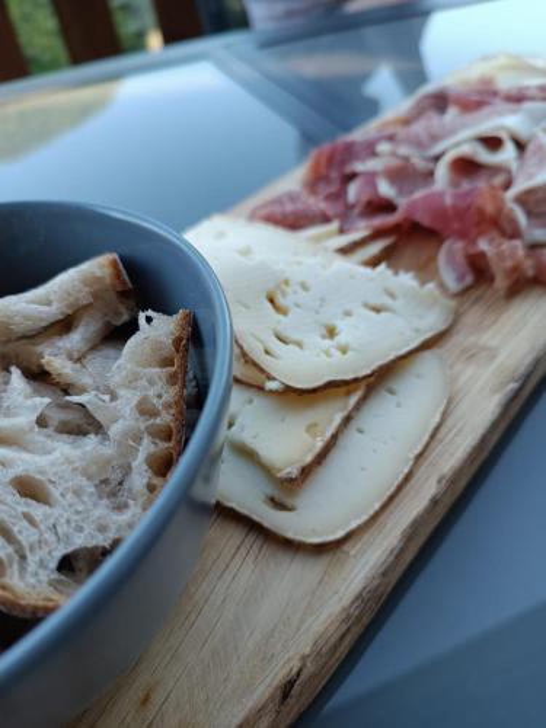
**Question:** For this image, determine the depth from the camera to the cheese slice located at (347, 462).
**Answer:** Estimated at 423mm.

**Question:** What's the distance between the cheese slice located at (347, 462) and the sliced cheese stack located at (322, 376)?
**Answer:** Somewhere around 30mm.

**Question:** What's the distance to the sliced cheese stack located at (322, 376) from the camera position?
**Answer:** About 435mm.

